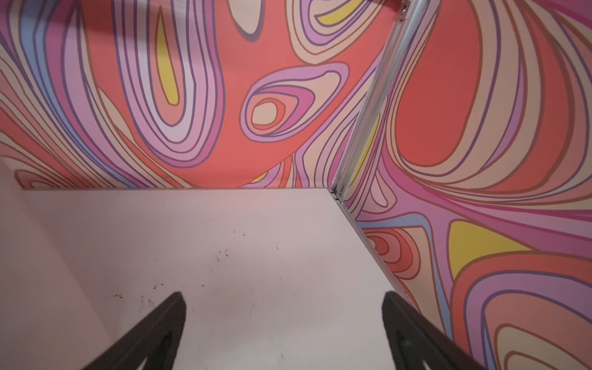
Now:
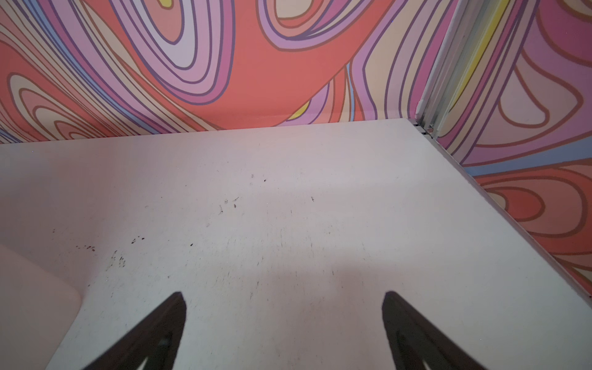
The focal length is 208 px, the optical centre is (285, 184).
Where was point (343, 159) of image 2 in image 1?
[292, 218]
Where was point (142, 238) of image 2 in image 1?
[161, 284]
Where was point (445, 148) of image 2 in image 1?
[347, 208]
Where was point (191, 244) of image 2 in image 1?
[203, 285]
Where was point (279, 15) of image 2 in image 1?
[254, 122]
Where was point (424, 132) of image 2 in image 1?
[336, 198]
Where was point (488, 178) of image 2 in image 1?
[368, 230]
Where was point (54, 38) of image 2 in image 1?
[55, 108]
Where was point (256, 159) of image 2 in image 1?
[234, 218]
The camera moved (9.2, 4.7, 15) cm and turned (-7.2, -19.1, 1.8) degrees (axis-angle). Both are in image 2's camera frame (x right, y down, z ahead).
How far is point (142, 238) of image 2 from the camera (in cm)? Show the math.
Match in image 1: (161, 284)
Lens distortion: small, but non-square pixels can throw off triangulation
Depth ≈ 23.3 cm
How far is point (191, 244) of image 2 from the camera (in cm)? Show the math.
Match in image 1: (203, 285)
Lens distortion: small, but non-square pixels can throw off triangulation
Depth ≈ 22.3 cm
